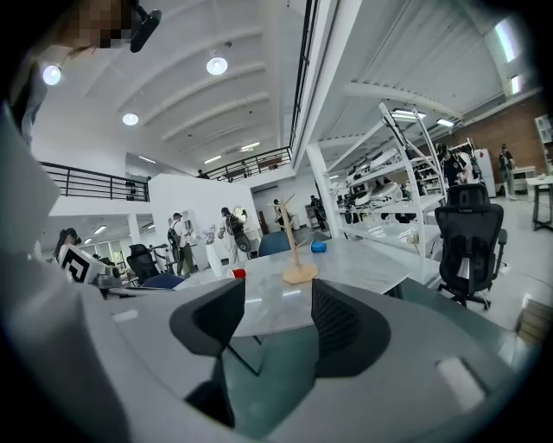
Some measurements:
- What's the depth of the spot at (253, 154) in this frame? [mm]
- The depth is 7787 millimeters.
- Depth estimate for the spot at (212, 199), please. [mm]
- Looks like 3811 millimeters.
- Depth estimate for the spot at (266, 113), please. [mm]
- 5689 millimeters, roughly.
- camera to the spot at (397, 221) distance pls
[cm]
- Roughly 245 centimeters from the viewpoint.
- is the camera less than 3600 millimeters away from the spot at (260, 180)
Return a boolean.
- false
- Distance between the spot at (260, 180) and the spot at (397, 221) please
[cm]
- Around 473 centimeters, point to point.
